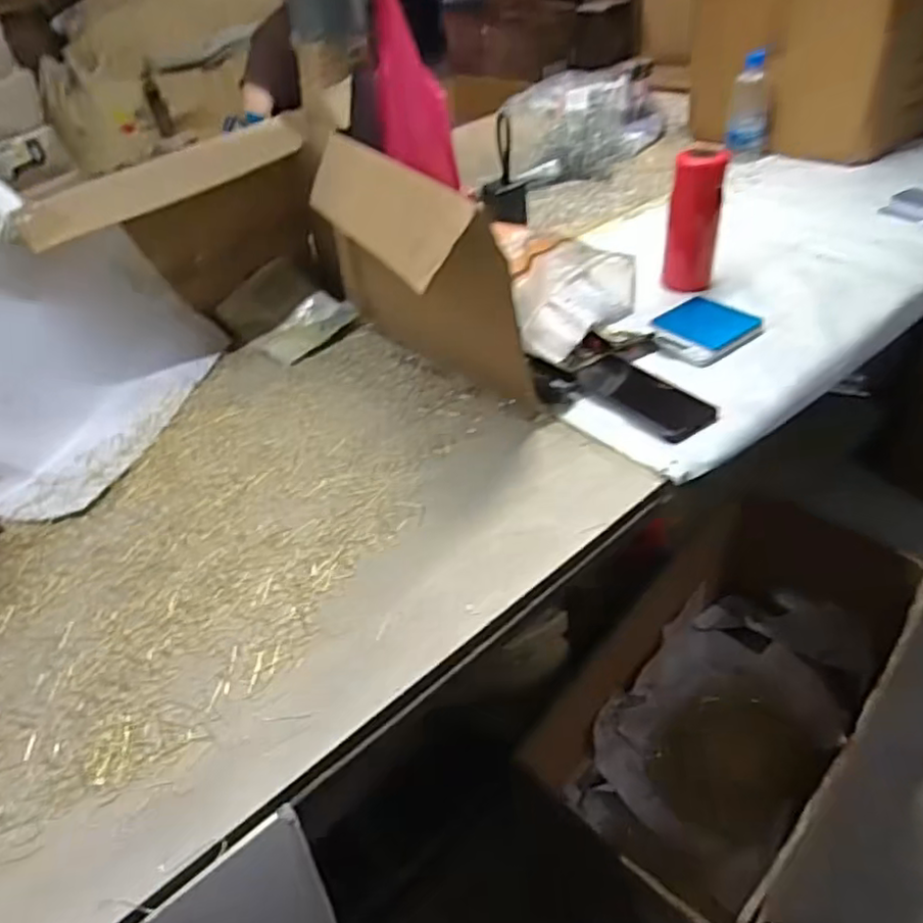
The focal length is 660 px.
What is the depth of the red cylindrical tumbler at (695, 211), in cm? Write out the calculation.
Edges: (705, 148), (682, 293)
Real size ≈ 20.0 cm
Size in the image = √((705 − 682)² + (293 − 148)²) = 147 px
Depth = focal length × real size / size in the image = 660 × 20.0 / 147 = 89.8 cm
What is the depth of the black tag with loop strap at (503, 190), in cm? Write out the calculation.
Edges: (503, 109), (503, 223)
Real size ≈ 16.7 cm
Size in the image = 223 − 109 = 114 px
Depth = focal length × real size / size in the image = 660 × 16.7 / 114 = 96.7 cm
